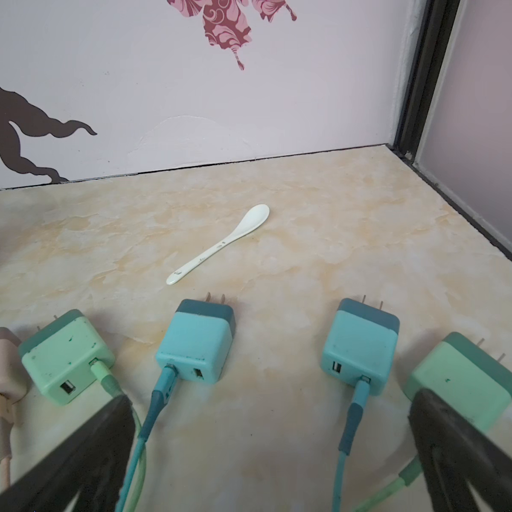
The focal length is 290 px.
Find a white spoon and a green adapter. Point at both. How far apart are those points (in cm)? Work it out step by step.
White spoon: pixel (256, 216), depth ~ 31.1 cm
Green adapter: pixel (60, 353), depth ~ 18.5 cm
Gap in the image plane ~ 15.2 cm
Depth gap = 31.1 - 18.5 = 12.6 cm
Distance = sqrt(gap in the image plane**2 + depth gap**2) = sqrt(15.2**2 + 12.6**2) = 19.7 cm
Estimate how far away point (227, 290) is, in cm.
25.1
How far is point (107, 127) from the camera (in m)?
0.422
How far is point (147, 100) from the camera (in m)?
0.413
